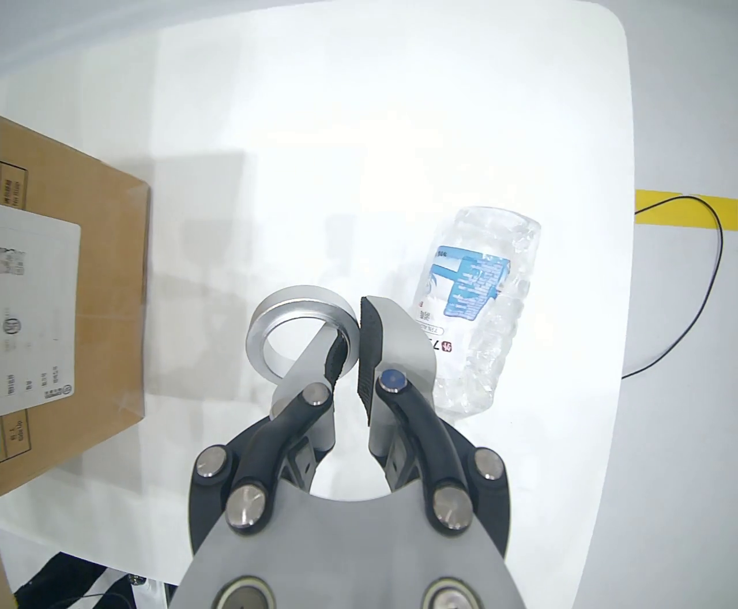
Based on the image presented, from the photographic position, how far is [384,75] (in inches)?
8.89

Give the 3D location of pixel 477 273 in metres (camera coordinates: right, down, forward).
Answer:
(0.073, -0.020, 0.178)

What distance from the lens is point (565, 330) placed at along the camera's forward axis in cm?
22.9

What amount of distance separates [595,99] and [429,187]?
0.513 ft

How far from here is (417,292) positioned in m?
0.236

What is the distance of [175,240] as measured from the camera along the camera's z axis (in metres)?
0.257

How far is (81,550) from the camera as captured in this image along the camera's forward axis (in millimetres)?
302

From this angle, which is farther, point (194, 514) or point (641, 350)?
point (641, 350)

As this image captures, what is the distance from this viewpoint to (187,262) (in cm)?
25.8

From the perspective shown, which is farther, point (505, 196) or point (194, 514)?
point (505, 196)

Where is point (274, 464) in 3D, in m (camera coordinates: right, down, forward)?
(-0.021, 0.038, 0.067)

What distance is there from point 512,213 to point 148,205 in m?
0.313

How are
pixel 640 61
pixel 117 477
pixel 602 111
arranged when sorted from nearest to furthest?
pixel 602 111
pixel 117 477
pixel 640 61

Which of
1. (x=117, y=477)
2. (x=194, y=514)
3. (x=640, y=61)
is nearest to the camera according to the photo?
(x=194, y=514)

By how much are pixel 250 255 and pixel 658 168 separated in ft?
3.677

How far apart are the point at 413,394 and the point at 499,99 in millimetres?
259

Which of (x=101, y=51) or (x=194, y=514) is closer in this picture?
(x=194, y=514)

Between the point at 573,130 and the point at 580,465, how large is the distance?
283 mm

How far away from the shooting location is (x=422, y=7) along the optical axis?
8.56 inches

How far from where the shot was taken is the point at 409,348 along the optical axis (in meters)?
0.096

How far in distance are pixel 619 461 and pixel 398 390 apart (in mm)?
1118

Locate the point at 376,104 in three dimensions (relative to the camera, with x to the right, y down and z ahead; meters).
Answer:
(0.011, -0.171, 0.229)

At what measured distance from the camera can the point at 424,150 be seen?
0.749 feet
